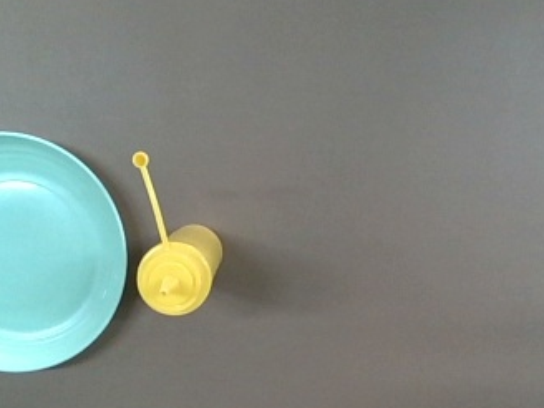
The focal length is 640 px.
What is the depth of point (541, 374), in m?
0.561
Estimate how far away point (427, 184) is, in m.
0.537
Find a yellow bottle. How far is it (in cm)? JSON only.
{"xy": [174, 274], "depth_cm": 40.0}
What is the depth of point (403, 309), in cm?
55.3
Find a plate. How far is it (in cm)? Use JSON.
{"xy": [5, 228], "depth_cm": 54.3}
